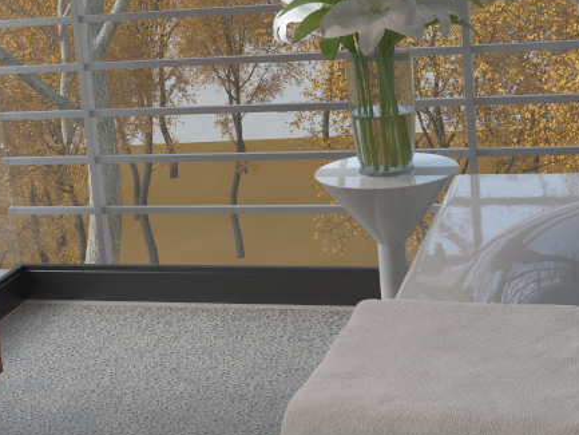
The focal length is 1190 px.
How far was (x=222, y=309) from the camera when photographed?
318 centimetres

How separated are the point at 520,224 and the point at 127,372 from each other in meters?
1.18

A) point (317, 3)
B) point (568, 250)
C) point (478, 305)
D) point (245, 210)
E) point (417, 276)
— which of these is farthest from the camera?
point (245, 210)

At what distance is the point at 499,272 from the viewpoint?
1.81 m

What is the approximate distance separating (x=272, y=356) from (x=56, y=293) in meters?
0.81

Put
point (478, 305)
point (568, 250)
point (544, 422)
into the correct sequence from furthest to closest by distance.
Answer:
point (568, 250)
point (478, 305)
point (544, 422)

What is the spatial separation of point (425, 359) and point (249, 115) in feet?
13.3

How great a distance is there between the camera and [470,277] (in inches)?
69.7

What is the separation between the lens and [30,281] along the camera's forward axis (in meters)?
3.37

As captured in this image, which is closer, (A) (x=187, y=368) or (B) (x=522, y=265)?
(B) (x=522, y=265)

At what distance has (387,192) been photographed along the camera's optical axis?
2.40 m

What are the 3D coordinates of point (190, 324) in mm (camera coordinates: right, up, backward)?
(-257, -275, -3100)

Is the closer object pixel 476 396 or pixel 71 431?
pixel 476 396

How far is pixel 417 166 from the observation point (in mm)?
2542

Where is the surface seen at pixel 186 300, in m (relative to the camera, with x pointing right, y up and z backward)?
(-0.28, -0.22, -3.26)

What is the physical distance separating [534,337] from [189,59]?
20.9 feet

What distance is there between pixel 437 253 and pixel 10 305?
5.71 feet

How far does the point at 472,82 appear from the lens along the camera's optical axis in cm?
640

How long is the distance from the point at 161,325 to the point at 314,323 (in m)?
0.40

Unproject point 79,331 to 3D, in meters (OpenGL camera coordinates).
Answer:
(-0.55, -0.30, -3.12)

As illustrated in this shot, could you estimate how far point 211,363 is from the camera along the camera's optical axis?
2.84 metres

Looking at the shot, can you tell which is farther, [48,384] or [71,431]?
[48,384]

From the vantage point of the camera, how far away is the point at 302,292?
124 inches
